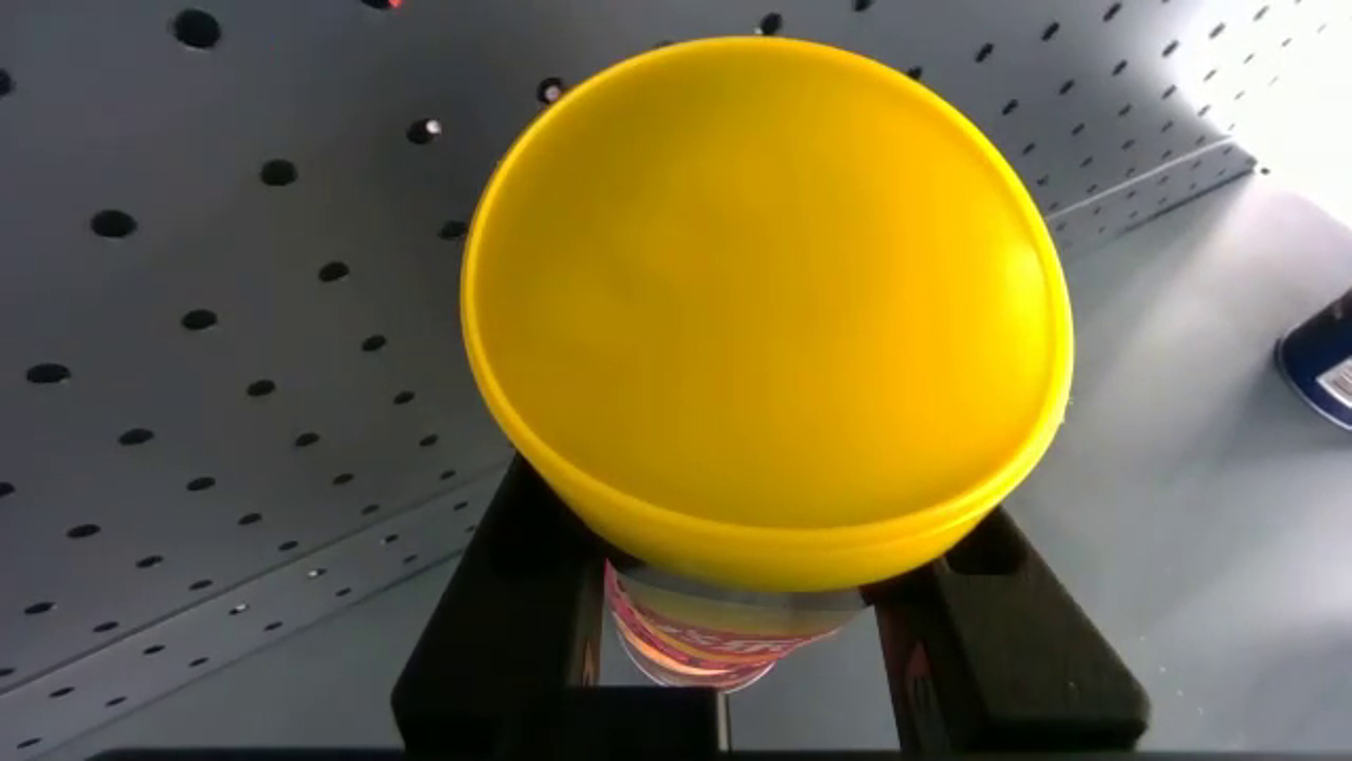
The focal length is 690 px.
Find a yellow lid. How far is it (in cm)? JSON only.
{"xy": [767, 307], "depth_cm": 7.4}
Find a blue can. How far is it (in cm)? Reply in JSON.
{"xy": [1317, 345], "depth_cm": 31.5}
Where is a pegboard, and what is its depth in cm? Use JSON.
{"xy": [256, 144], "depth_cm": 12.9}
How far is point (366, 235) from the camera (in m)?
0.15
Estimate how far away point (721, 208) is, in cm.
7.7
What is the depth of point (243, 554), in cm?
21.6
